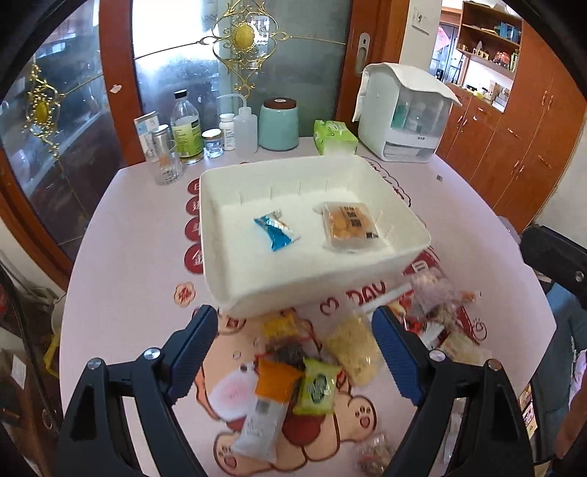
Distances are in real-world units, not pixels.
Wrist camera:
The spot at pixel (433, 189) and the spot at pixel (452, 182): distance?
Close to 153 millimeters.
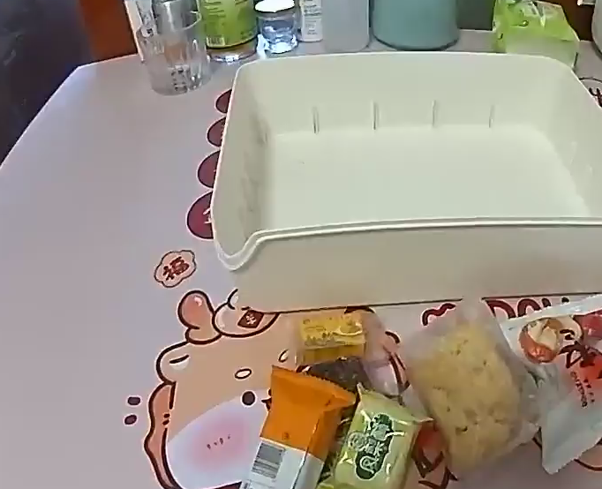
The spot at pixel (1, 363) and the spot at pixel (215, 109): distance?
Close to 361 millimeters.
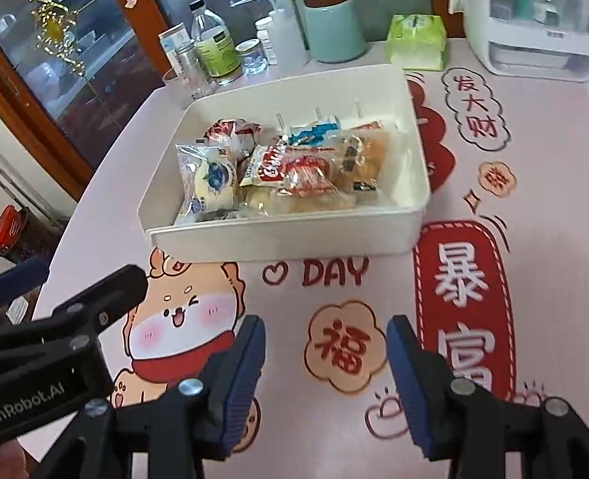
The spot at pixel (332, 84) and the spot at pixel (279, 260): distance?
Close to 248 millimeters.
